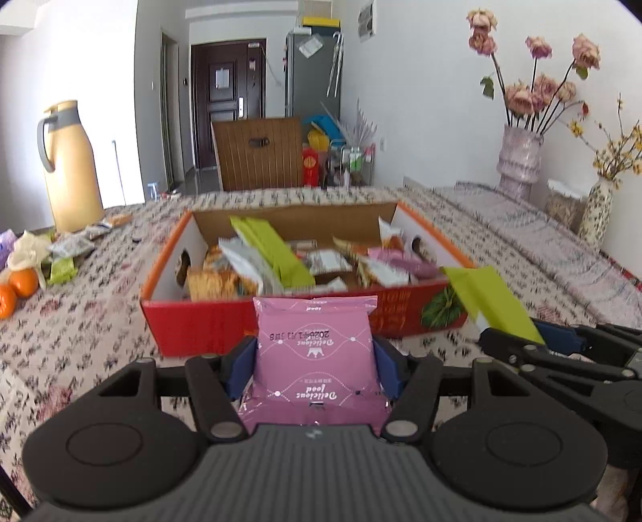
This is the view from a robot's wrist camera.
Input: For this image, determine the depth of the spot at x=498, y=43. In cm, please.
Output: 68.6 cm
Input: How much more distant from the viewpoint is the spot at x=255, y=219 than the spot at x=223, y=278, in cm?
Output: 16.3 cm
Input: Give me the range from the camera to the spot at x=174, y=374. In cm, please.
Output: 9.0 cm
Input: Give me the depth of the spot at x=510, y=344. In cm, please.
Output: 15.0 cm
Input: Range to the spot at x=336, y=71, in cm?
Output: 261.1 cm
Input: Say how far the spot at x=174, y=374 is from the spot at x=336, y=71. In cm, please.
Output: 326.9 cm
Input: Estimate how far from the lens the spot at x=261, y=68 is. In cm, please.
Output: 385.3 cm
